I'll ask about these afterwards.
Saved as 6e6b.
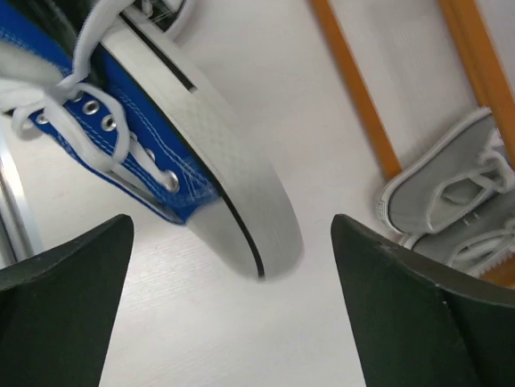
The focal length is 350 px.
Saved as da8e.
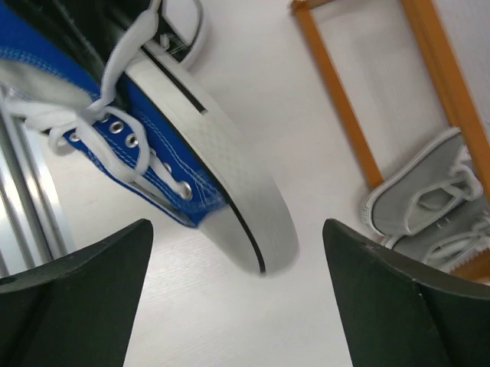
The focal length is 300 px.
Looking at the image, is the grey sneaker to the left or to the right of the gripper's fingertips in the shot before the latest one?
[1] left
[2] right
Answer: 2
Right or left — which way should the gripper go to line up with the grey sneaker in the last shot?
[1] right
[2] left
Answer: 1
